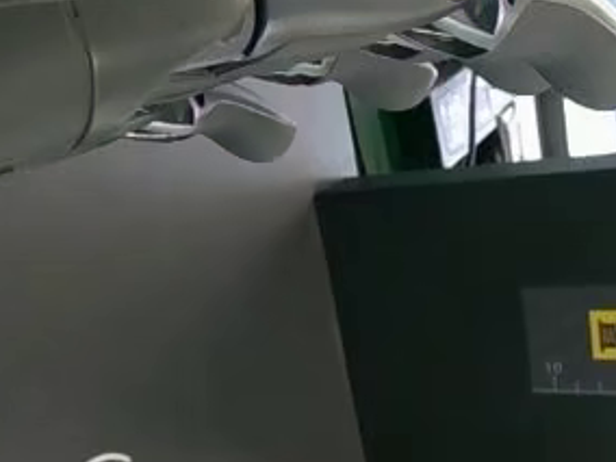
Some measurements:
Looking through the camera, the platform located at (194,374) is about 34.2 centimeters away.
Along the camera's viewing axis, the point at (532,458) is 40.0 centimeters out.
The camera sees the point at (343,393) at a depth of 43.7 centimeters.
From the lens, the point at (31,241) is about 28.1 centimeters away.
Taking depth into account, the point at (434,447) and the platform located at (194,374) are 13.7 centimeters apart.
The distance between the lens and the point at (96,434) is 29.6 centimeters.
By my estimate, the point at (434,447) is 42.4 centimeters from the camera.
